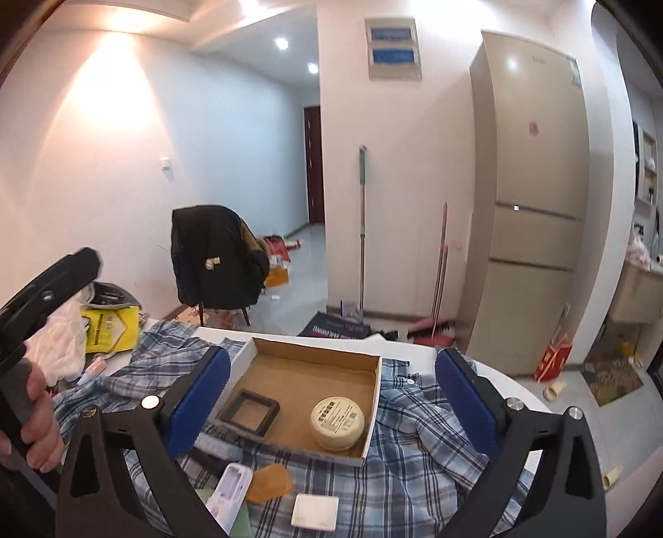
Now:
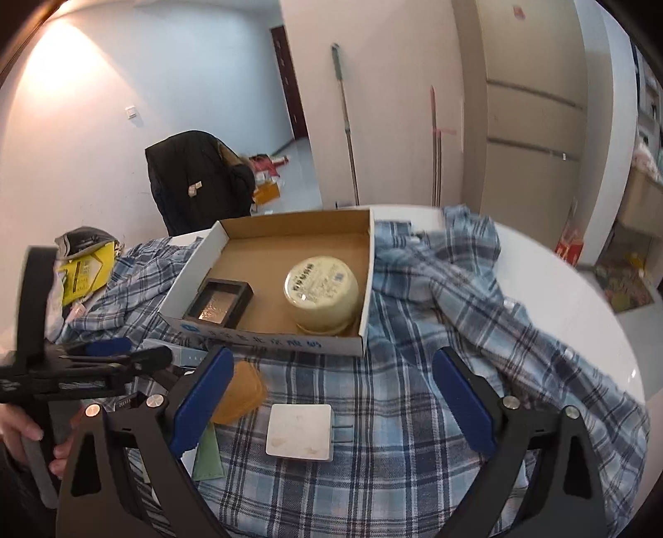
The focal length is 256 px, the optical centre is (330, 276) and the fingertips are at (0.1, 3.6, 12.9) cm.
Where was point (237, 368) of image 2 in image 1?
[270, 468]
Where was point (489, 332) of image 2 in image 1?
[453, 458]
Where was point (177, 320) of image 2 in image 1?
[216, 420]
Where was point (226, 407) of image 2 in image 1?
[259, 491]
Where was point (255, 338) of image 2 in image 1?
[285, 448]
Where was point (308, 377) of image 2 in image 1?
[322, 478]
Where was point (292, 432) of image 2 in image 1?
[310, 513]
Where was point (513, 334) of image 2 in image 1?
[470, 459]
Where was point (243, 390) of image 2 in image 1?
[274, 482]
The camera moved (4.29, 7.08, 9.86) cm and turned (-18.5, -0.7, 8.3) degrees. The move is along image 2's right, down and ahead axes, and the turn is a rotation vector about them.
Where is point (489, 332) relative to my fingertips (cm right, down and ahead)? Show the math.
Match in image 1: (453, 458)
Lens distortion: too large to triangulate
Estimated depth: about 19.4 cm
Right of the camera: about 14.4 cm
Down from the camera: about 5.1 cm
From the fingertips = (right, down, depth) - fingertips = (14.4, 5.1, 19.4) - (0.1, 3.6, 12.9) = (14.3, 1.5, 6.5) cm
Between the fingers? no
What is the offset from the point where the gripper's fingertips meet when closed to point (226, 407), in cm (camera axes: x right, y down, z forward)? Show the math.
Match in image 1: (259, 491)
Lens distortion: too large to triangulate
Estimated depth: about 17.8 cm
Right of the camera: about -8.5 cm
Down from the camera: about 10.8 cm
From the fingertips = (right, down, depth) - fingertips = (-8.5, 10.8, 17.8) - (0.1, 3.6, 12.9) = (-8.6, 7.2, 4.9) cm
Between the fingers? no
